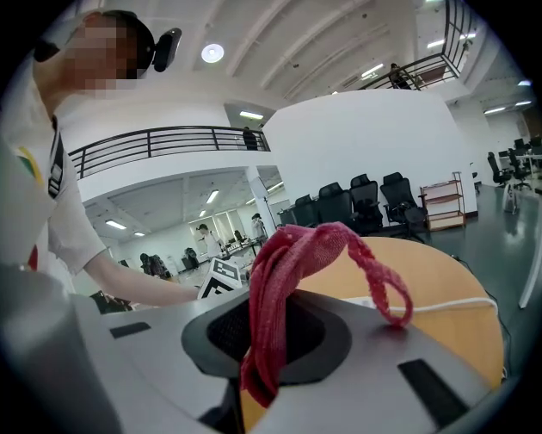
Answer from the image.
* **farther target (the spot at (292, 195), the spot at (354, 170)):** the spot at (292, 195)
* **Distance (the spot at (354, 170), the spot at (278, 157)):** 2.18 m
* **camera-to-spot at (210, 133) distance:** 2.92 m
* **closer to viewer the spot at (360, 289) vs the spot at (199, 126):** the spot at (360, 289)
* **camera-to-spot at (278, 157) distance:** 3.68 m
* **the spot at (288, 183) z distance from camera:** 3.68 m
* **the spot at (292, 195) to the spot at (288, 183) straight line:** 0.37 m
